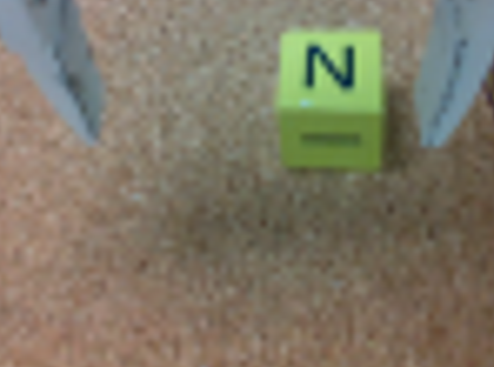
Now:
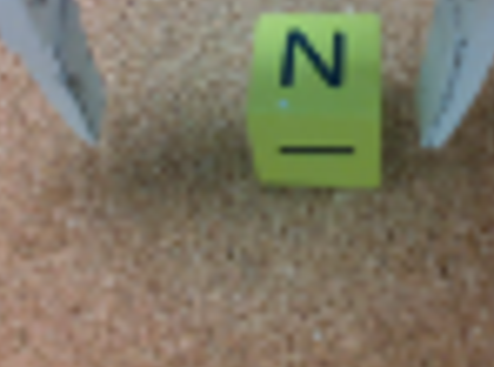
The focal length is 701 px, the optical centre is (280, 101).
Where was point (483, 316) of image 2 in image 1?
[464, 269]
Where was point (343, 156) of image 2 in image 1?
[353, 143]
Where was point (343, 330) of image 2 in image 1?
[354, 279]
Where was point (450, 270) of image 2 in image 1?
[437, 233]
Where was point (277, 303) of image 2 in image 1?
[301, 260]
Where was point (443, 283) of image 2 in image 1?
[432, 244]
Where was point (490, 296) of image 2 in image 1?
[469, 253]
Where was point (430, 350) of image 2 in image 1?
[423, 294]
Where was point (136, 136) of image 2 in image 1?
[180, 129]
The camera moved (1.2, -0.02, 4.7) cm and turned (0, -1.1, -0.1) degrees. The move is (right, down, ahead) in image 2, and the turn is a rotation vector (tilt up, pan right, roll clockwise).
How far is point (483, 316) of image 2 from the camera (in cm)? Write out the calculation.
In image 1: (464, 269)
Lens distortion: small
With the camera's turn undone = (464, 269) rotated by (0, 1.1, 0.1) degrees = (478, 270)
Shift in y = 270 − 316 = -46 px
Pixels from centre = 270 − 101 = 169 px
Depth = (focal length × move down − pixels from centre × move ahead) / shift = (701 × (-0.02) − 169 × 4.7) / (-46) = (-14.02 − 794.3) / (-46) = -808.32 / (-46) = 17.6 cm
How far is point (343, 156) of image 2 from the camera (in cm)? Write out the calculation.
In image 1: (353, 143)
Lens distortion: small
With the camera's turn undone = (353, 143) rotated by (0, 1.1, 0.1) degrees = (367, 143)
Shift in x = 367 − 343 = 24 px
Pixels from centre = 367 − 280 = 87 px
Depth = (focal length × move right − pixels from centre × move ahead) / shift = (701 × 1.2 − 87 × 4.7) / 24 = (841.2 − 408.9) / 24 = 432.3 / 24 = 18.0 cm
